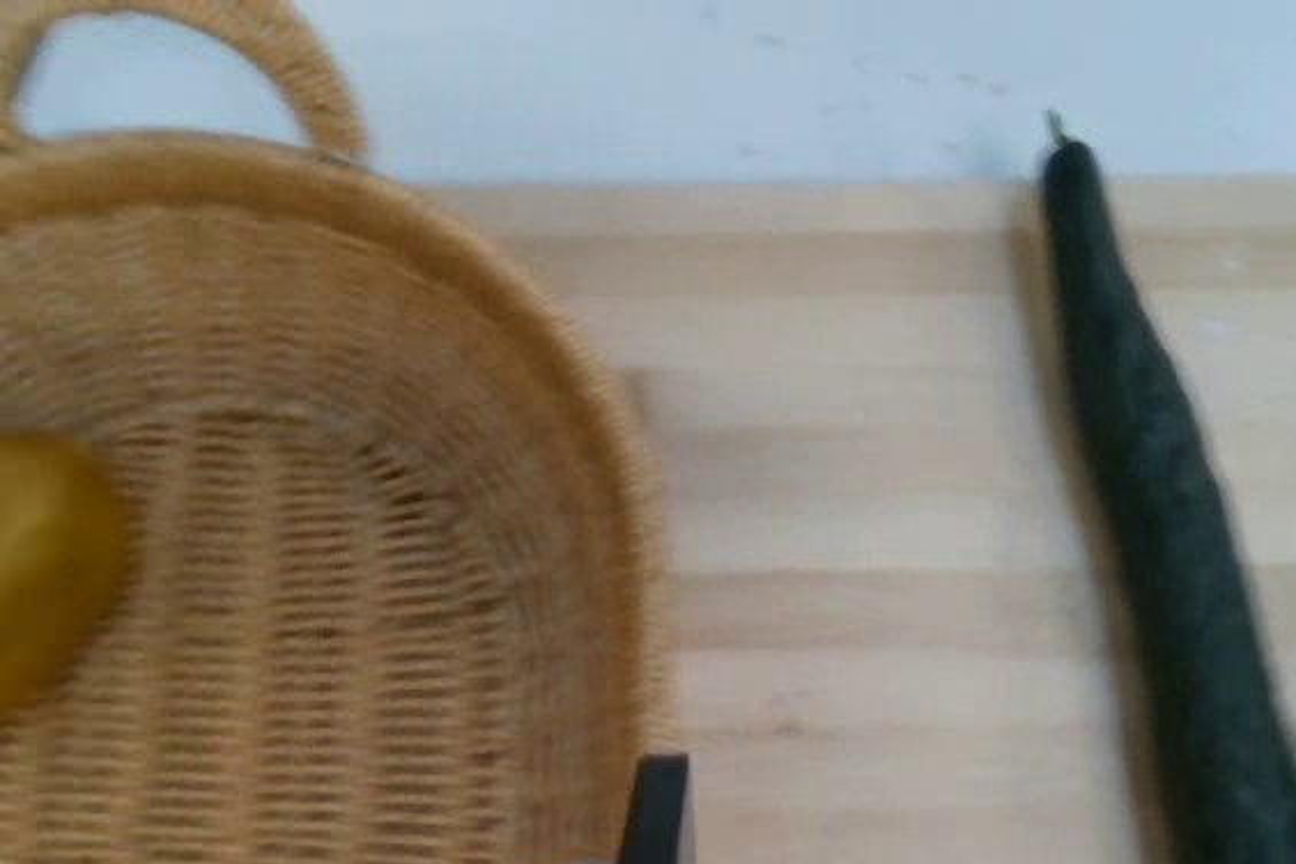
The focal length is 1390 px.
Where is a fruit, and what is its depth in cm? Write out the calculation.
Location: (47, 575)
Edges: (66, 440), (66, 679)
Apparent size = 679 - 440 = 239 px
Actual size: about 6.6 cm
Depth = focal length * actual size / apparent size = 1390 * 6.6 / 239 = 38.4 cm
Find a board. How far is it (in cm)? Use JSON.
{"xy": [874, 575], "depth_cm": 42.5}
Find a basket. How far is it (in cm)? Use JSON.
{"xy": [348, 688], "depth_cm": 39.1}
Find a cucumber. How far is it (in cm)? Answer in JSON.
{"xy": [1175, 596], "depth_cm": 39.5}
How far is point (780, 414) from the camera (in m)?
0.444
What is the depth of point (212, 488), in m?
0.412
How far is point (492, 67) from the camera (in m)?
0.503
